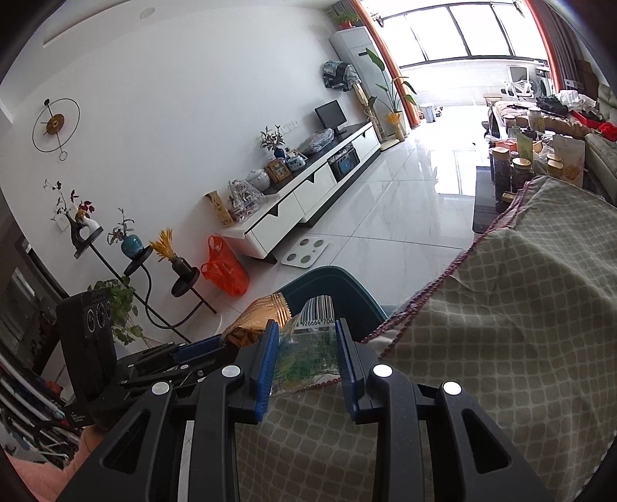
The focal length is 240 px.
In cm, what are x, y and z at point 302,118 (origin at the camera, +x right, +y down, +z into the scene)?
(-2.9, -147.6, 204.3)

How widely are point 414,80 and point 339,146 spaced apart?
2892mm

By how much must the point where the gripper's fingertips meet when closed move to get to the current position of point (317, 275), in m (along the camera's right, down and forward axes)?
(0.017, -0.022, 0.223)

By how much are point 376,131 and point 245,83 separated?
1649mm

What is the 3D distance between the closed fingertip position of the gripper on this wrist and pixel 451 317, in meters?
0.10

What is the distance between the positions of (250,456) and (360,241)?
142.5 cm

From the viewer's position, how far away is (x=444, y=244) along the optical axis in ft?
3.71

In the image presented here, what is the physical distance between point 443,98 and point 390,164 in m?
2.48

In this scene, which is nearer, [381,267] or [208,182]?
[381,267]

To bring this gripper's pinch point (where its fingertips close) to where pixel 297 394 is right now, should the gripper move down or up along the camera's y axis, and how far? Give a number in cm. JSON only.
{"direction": "down", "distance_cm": 5.7}

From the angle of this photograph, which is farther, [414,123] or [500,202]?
[414,123]

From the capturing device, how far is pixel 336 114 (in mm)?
2221

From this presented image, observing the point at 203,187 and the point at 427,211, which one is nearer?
the point at 427,211

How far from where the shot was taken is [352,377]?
0.247 ft

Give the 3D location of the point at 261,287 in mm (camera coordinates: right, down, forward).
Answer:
(-288, 140, 1555)

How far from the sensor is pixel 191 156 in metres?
1.45

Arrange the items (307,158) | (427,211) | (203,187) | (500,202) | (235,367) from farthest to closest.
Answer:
(307,158) > (203,187) > (427,211) > (500,202) > (235,367)

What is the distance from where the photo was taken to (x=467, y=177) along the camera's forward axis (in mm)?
1456

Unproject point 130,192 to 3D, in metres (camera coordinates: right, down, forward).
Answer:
(-1.163, -0.489, 1.211)

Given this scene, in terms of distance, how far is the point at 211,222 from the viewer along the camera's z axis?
1.64 m

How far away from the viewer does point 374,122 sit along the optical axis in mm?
2451

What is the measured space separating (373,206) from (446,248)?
751 millimetres

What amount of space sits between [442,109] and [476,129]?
4.781ft

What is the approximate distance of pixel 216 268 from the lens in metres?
1.49

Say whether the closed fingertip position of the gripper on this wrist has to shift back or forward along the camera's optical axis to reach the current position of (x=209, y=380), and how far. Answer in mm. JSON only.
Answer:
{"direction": "back", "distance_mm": 58}

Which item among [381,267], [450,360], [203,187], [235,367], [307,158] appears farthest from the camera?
[307,158]

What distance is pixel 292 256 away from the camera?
166.9 centimetres
